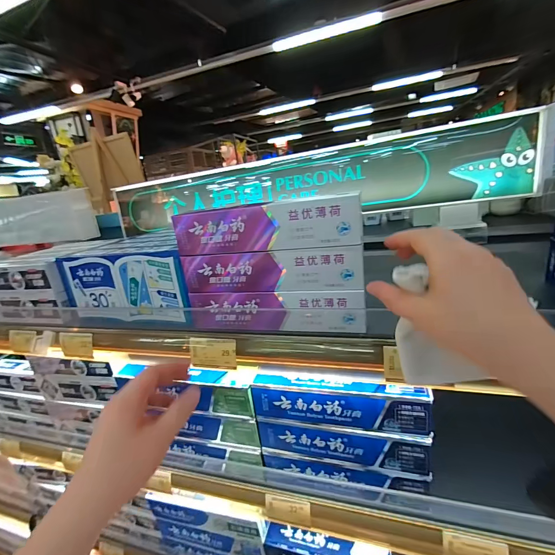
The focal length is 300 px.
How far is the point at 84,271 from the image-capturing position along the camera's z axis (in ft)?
1.472

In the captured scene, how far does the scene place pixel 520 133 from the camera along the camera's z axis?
57.6 cm

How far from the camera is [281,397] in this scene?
39.8 centimetres

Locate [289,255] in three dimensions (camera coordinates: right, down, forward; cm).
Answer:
(1.2, -2.4, 33.0)

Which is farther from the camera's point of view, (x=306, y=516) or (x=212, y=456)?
(x=212, y=456)

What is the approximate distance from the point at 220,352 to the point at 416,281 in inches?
9.68

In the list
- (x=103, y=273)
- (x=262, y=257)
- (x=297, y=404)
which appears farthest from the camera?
(x=103, y=273)

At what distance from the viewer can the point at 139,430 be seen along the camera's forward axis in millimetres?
252

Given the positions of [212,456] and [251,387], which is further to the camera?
[212,456]

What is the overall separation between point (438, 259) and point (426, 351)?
0.081m

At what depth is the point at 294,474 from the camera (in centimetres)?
43.0

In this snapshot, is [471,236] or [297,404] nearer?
[297,404]

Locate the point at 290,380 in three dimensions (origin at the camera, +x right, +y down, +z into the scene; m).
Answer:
(0.017, 0.136, 0.399)

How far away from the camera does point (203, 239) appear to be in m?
0.350

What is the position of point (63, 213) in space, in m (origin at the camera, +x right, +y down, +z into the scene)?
(-1.414, -0.420, 1.967)

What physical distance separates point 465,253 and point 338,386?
0.755 feet

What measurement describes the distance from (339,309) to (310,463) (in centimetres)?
24.1

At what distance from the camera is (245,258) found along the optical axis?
1.138 ft

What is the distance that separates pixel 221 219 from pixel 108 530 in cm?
75.2

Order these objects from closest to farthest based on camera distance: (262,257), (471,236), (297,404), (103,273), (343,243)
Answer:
(343,243)
(262,257)
(297,404)
(103,273)
(471,236)

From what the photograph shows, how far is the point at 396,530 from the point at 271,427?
0.202 meters

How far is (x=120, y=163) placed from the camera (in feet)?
3.691

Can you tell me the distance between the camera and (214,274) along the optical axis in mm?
364
